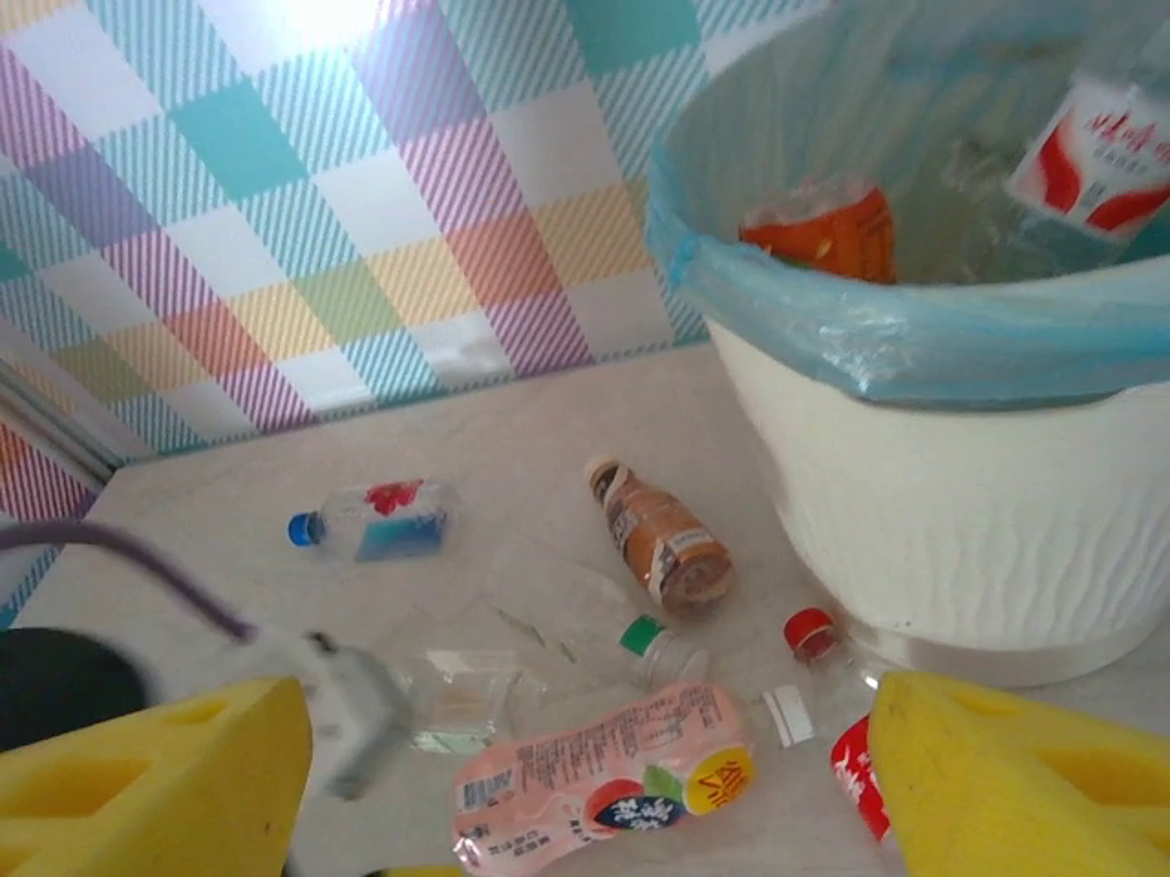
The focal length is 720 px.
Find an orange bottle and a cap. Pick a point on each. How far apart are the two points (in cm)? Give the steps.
Orange bottle: pixel (671, 552), depth ≈ 46.3 cm
Cap: pixel (810, 620), depth ≈ 43.1 cm
Difference across the image ≈ 8.7 cm
Depth difference = 46.3 - 43.1 = 3.2 cm
Straight-line distance = √(difference across the image² + depth difference²) = √(8.7² + 3.2²) = 9.3 cm
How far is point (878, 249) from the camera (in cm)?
28.5
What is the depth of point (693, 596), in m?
0.475
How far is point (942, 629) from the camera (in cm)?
36.0
